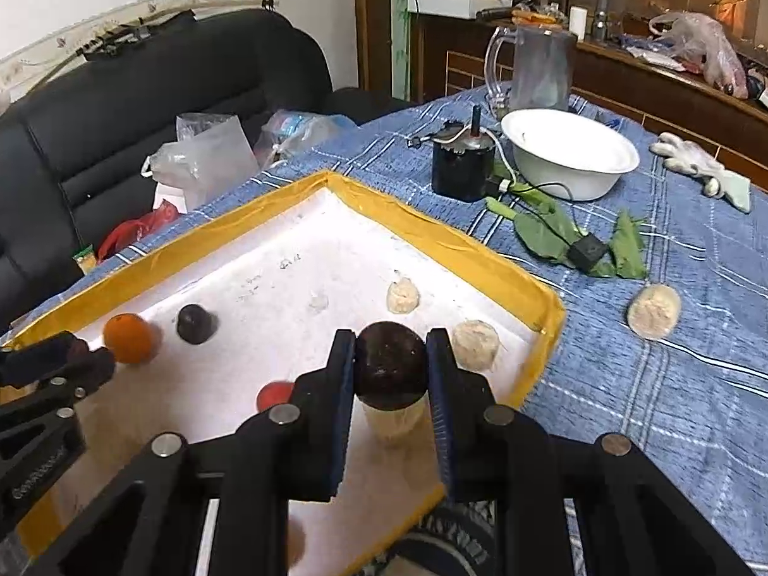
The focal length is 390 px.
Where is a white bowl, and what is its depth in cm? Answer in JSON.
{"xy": [559, 147], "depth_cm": 40.4}
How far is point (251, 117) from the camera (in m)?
1.001
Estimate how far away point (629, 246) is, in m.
0.287
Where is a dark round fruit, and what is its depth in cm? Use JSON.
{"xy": [390, 356], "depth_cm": 10.8}
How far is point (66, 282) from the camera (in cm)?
66.5
